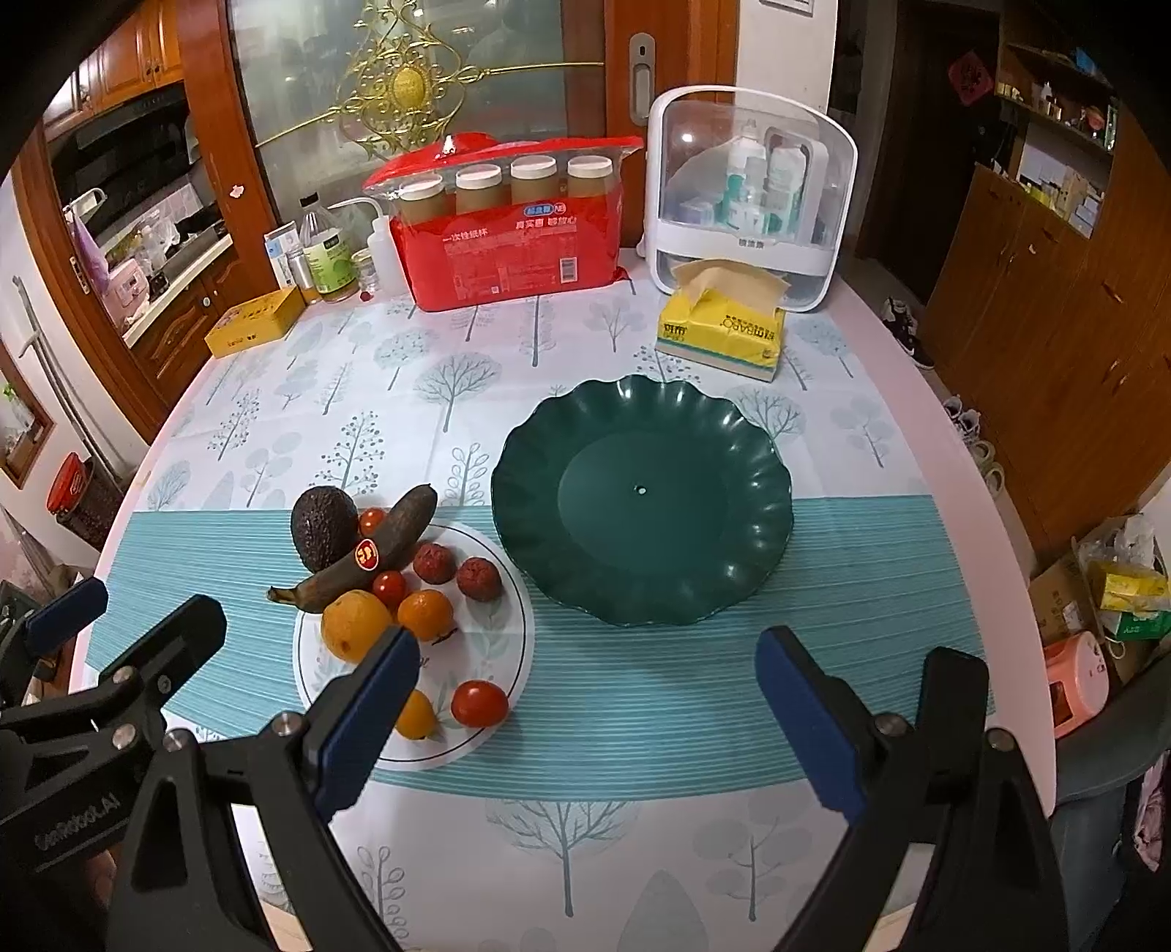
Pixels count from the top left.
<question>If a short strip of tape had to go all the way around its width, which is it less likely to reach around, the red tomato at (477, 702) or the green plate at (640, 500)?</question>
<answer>the green plate</answer>
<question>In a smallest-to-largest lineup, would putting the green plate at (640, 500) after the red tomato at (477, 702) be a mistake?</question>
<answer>no</answer>
